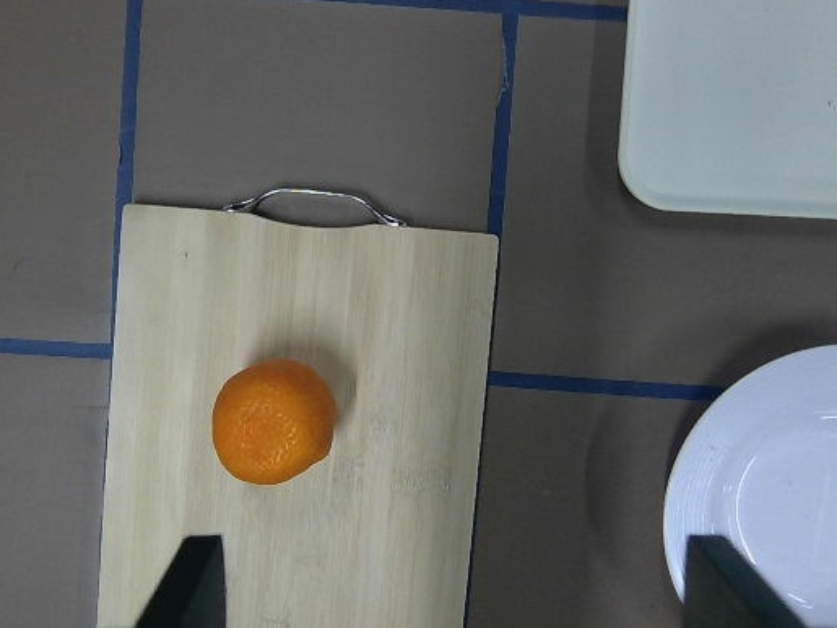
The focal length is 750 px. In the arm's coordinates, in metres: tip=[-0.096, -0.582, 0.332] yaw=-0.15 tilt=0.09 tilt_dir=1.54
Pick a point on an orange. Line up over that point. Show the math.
Orange: at (275, 422)
Spot straight below the gripper: (419, 363)
Offset right in the image ≈ -0.082 m
Offset up in the image ≈ -0.022 m
Image right, in the arm's axes = (cos(yaw), sin(yaw)) = (cos(-0.15), sin(-0.15)) = (0.989, -0.149)
Image up, in the arm's axes = (-sin(yaw), cos(yaw)) = (0.149, 0.989)
Move = offset right × image right + offset up × image up = -0.082 × (0.989, -0.149) + (-0.022) × (0.149, 0.989) = (-0.084, -0.010) m
New position = tip + move = (-0.096, -0.582) + (-0.084, -0.010) = (-0.180, -0.592) m
Length of the move = √((-0.084)² + (-0.010)²) = 0.085 m
Lined up before moving (within 0.02 m)? 0.085 ≥ 0.02, so no
